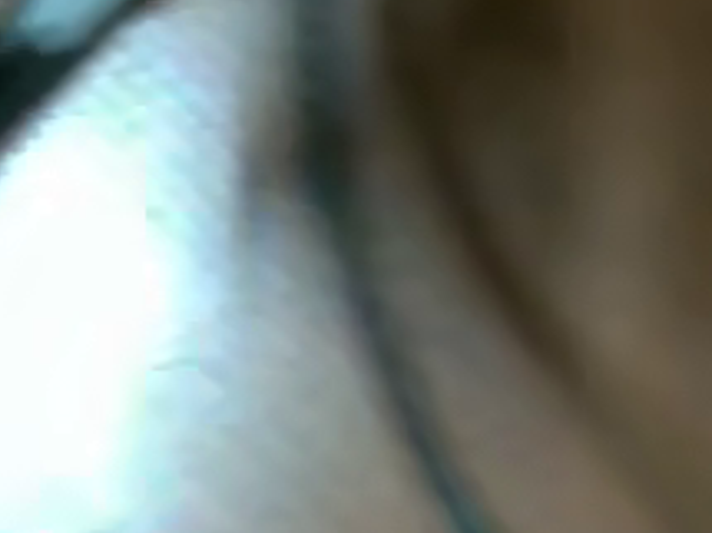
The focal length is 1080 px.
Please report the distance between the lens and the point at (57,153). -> 0.149m.
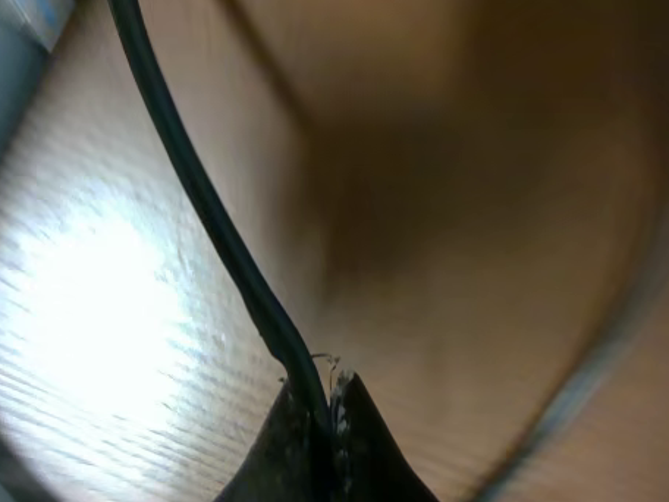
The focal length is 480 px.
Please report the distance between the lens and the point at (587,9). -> 0.114m.
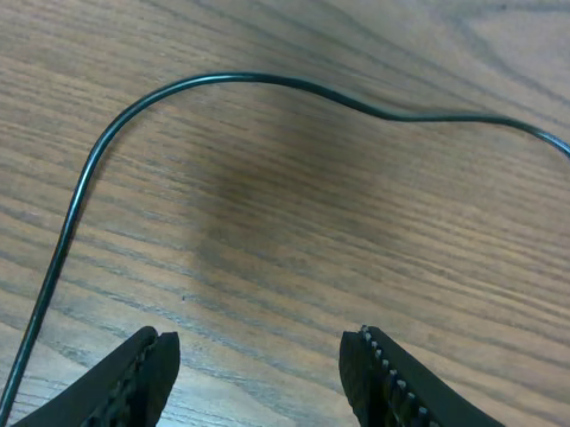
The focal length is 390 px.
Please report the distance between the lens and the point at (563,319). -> 0.220m.
